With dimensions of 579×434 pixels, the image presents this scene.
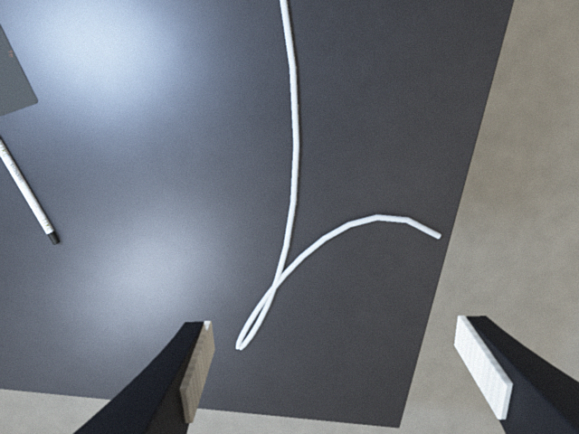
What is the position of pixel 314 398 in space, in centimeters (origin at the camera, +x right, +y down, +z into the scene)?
(3.3, 23.8, 51.4)

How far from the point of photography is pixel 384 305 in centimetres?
47.0

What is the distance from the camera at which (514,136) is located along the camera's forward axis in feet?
3.489

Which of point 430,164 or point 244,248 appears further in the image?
point 244,248

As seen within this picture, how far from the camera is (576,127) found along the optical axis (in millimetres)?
1055

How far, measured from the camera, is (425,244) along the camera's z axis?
445 millimetres

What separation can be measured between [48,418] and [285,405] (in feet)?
4.241

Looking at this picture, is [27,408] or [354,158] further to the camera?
[27,408]

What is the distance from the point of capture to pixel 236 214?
1.425 feet

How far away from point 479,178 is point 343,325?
0.816 meters

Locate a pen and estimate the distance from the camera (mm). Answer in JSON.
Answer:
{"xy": [28, 193], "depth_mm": 421}

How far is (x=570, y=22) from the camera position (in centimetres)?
97.4

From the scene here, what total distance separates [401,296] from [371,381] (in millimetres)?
127

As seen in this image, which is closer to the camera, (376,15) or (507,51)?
(376,15)

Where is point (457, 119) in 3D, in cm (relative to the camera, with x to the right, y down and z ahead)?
(17.2, -10.0, 40.1)

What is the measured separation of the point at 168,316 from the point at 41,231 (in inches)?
6.81

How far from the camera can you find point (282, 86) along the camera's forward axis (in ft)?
1.284

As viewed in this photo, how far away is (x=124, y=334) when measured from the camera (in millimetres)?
484
